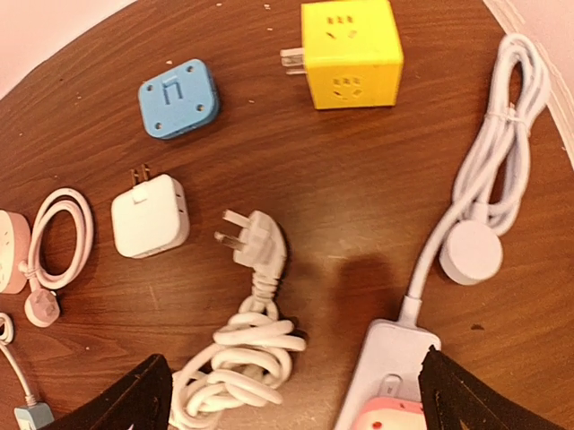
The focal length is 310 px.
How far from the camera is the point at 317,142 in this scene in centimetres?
21.7

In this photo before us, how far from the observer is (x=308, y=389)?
185 millimetres

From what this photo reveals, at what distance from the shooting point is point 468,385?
0.213 ft

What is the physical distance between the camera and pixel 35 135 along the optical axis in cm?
30.2

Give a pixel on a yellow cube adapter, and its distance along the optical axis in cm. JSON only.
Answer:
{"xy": [351, 53], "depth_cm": 16.1}

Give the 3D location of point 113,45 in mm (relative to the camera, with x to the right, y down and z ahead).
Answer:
(-224, -212, 297)

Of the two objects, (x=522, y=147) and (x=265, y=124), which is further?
(x=265, y=124)

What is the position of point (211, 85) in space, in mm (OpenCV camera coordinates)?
(-64, -102, 223)

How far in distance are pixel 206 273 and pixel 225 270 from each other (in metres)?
0.01

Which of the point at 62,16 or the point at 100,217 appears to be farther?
the point at 62,16

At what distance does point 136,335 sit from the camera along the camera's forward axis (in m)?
0.22

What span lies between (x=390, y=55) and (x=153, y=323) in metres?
0.26

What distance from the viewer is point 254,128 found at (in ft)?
0.75

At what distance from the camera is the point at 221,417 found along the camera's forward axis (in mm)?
191

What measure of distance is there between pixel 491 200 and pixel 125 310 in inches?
11.83

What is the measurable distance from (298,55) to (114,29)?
0.985ft

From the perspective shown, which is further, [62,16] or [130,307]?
[62,16]

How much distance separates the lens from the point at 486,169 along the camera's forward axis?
0.16m

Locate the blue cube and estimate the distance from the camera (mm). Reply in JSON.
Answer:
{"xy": [178, 98], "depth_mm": 223}
